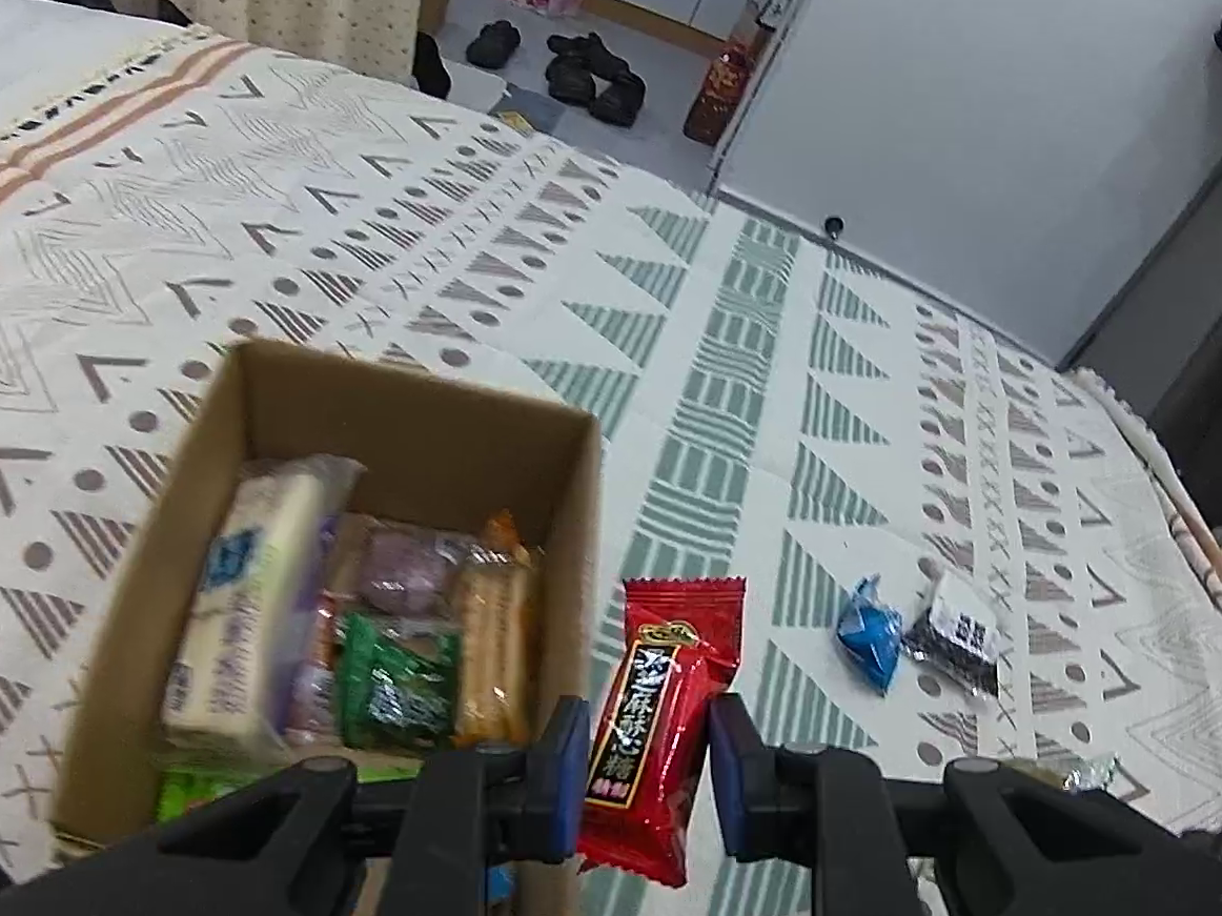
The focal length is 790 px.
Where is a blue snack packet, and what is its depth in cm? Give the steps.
Pixel: (868, 629)
Endpoints: (852, 595), (893, 677)
Size in pixels = √((893 − 852)² + (677 − 595)²) = 92 px
True size ≈ 4.9 cm
Depth = focal length × true size / size in pixels = 790 × 4.9 / 92 = 42.1 cm
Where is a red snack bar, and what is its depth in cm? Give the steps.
Pixel: (680, 662)
Endpoints: (632, 870), (691, 581)
Size in pixels = √((691 − 632)² + (870 − 581)²) = 295 px
True size ≈ 5.7 cm
Depth = focal length × true size / size in pixels = 790 × 5.7 / 295 = 15.3 cm
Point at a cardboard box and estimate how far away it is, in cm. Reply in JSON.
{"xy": [447, 453], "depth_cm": 31.1}
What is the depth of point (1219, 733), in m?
0.432
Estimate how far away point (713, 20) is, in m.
2.277
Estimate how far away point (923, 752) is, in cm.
38.3
